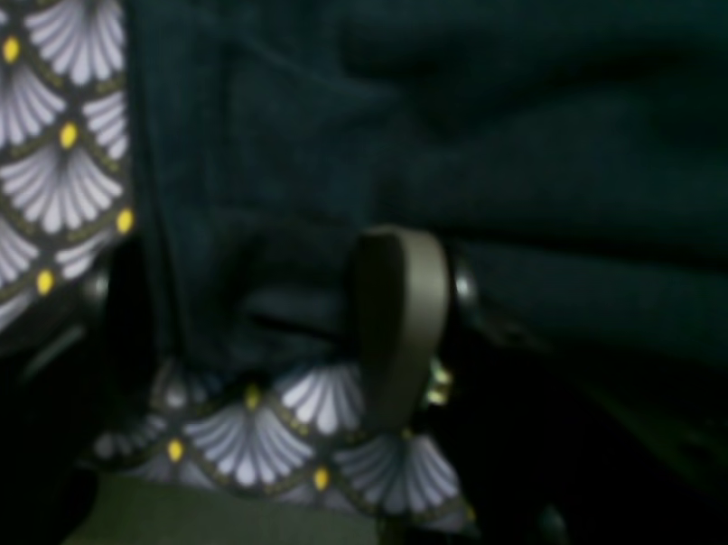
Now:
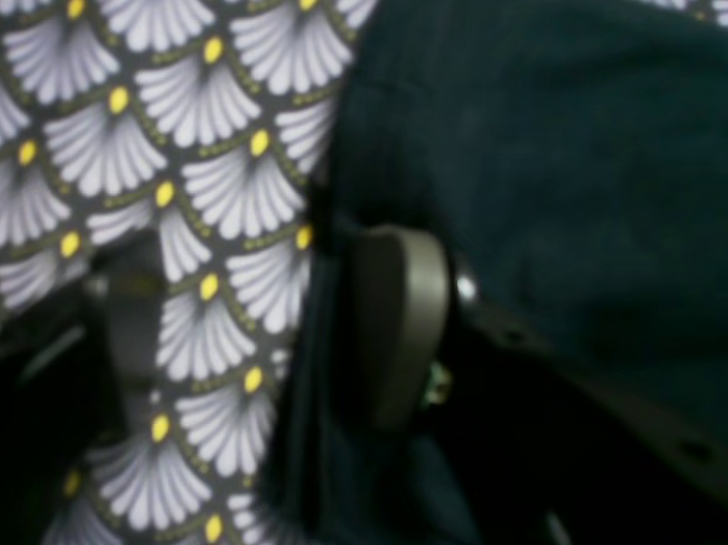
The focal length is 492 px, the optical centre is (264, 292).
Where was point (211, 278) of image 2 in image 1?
[69, 125]
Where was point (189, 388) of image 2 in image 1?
[63, 239]
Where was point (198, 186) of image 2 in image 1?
[43, 33]
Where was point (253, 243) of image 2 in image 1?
[105, 83]
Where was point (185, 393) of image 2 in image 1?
[60, 245]
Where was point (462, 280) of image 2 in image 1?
on the gripper
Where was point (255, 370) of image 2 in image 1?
[124, 211]
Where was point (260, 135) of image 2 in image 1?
out of view
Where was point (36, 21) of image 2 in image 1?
out of view
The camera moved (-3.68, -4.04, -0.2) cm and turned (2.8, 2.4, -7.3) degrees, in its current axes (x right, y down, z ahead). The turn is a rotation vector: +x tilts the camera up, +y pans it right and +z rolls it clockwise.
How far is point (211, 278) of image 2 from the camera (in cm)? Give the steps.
Same point in image 1: (69, 125)
Lens distortion: small
Without the rotation = (69, 125) rotated by (-2.8, -2.4, 7.3) degrees = (70, 124)
Disparity in y = 124 - 278 = -154 px
Pixels from centre = 124 - 292 = -168 px
Depth = (focal length * move down - pixels from centre * move ahead) / disparity = (492 * (-4.04) - (-168) * (-0.2)) / (-154) = (-1987.68 - 33.6) / (-154) = -2021.28 / (-154) = 13.1 cm
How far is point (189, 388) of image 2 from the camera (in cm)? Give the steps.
Same point in image 1: (63, 239)
Lens distortion: small
Without the rotation = (63, 239) rotated by (-2.8, -2.4, 7.3) degrees = (47, 236)
Disparity in y = 236 - 388 = -152 px
Pixels from centre = 236 - 292 = -56 px
Depth = (focal length * move down - pixels from centre * move ahead) / disparity = (492 * (-4.04) - (-56) * (-0.2)) / (-152) = (-1987.68 - 11.2) / (-152) = -1998.88 / (-152) = 13.2 cm
